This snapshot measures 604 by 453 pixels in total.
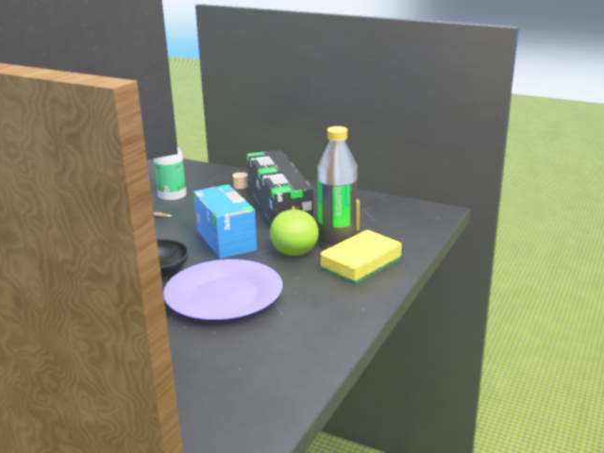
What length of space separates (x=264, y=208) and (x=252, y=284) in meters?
0.267

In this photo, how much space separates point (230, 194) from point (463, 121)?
21.94 inches

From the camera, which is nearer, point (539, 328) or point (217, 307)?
point (217, 307)

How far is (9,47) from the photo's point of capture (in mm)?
1015

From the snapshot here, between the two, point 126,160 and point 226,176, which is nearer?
point 126,160

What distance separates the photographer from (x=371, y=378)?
1868 mm

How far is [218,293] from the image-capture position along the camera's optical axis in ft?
3.446

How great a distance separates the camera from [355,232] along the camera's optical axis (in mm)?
1169

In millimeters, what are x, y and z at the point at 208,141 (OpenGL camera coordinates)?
(-238, 217, -1810)

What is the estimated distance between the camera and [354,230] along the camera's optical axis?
116.3cm

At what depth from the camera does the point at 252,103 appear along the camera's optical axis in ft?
5.584

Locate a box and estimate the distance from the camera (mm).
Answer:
(225, 221), 1133 mm

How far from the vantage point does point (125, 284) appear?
464mm

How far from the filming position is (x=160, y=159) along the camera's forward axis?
1.349 metres

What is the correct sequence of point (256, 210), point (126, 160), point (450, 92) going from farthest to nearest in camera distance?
1. point (450, 92)
2. point (256, 210)
3. point (126, 160)

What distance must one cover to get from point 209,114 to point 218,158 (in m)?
0.113

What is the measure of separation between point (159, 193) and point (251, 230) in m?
0.305

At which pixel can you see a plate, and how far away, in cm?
[223, 289], 106.0 cm

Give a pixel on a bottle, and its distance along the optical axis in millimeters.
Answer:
(170, 176), 1362 millimeters

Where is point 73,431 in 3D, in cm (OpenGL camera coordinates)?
(-17.9, -16.0, -56.2)
